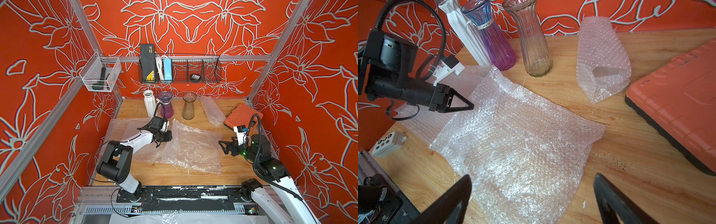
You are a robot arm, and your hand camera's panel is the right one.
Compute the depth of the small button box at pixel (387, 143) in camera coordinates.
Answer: 0.455 meters or so.
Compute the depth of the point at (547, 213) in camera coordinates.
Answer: 0.250 meters or so.
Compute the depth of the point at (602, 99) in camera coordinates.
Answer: 0.340 meters or so.
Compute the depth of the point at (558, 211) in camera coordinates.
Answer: 0.244 meters or so.
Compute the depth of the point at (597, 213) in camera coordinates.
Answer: 0.230 meters or so.
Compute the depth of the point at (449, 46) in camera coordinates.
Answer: 0.770 meters or so.
